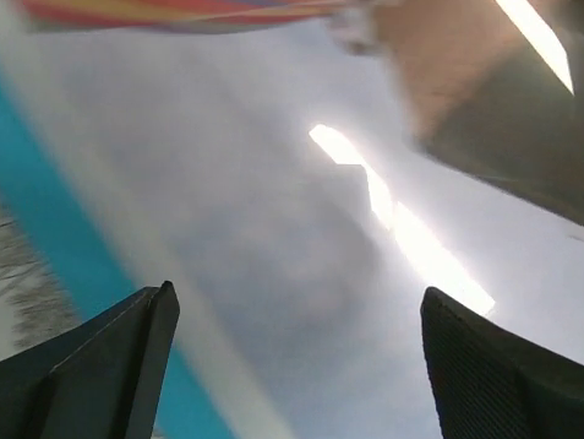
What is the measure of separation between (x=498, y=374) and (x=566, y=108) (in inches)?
4.71

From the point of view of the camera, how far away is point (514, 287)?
0.183m

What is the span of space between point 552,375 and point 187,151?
0.125 meters

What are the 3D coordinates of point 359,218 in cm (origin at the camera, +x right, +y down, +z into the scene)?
(2.3, 0.0, 17.7)

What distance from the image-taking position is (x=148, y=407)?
128 mm

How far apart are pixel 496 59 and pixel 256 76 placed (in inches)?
3.06

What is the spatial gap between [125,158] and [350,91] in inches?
2.99

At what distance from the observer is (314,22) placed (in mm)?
166

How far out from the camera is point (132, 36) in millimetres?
165

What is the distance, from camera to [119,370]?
10.7cm

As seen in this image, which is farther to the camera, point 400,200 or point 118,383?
point 400,200

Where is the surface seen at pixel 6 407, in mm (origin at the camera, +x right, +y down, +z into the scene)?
(-37, 24, 67)

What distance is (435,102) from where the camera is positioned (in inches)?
6.74

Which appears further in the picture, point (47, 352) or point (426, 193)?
point (426, 193)

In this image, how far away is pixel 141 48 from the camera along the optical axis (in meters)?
0.166

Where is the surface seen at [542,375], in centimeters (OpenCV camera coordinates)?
(4.0, 2.5, 8.2)

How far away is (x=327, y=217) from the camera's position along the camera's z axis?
0.176 metres

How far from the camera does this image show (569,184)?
0.582 feet

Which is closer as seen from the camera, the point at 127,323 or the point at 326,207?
the point at 127,323

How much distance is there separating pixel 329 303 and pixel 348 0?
0.099 metres

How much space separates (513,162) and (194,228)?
0.358ft
